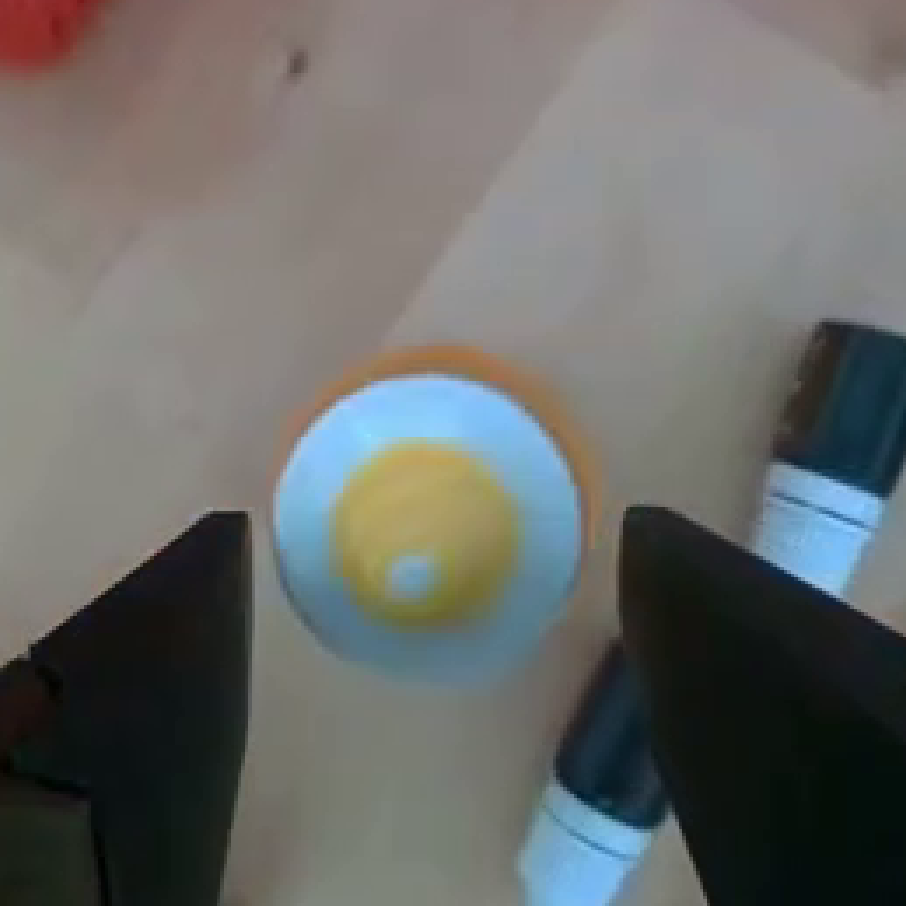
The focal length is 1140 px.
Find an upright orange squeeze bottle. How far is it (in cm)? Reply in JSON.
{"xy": [425, 526], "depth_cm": 9.3}
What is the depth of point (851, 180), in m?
0.18
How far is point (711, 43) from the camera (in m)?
0.19
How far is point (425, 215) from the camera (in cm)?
19.4
